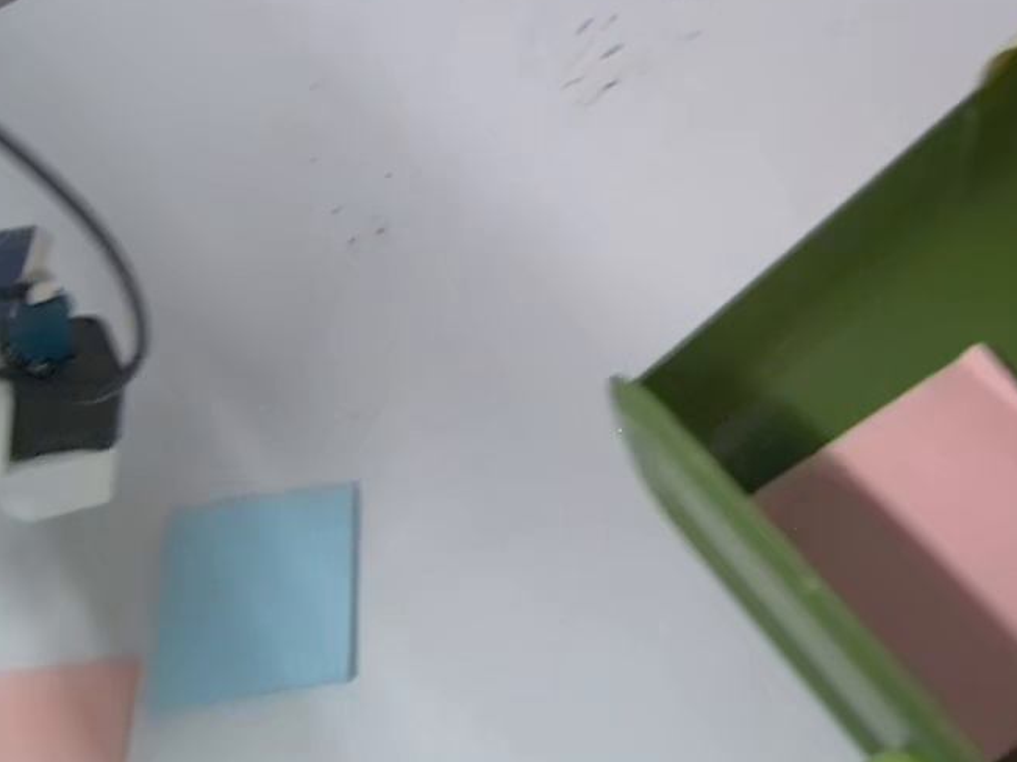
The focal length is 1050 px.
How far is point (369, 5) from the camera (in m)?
0.606
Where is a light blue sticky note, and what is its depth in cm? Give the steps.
Pixel: (252, 630)
Edges: (252, 497), (252, 695)
Span in the image = 695 - 497 = 198 px
Real span ≈ 7.5 cm
Depth = focal length * real span / span in the image = 1050 * 7.5 / 198 = 39.8 cm
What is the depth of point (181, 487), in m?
0.446
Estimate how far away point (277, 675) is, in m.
0.398
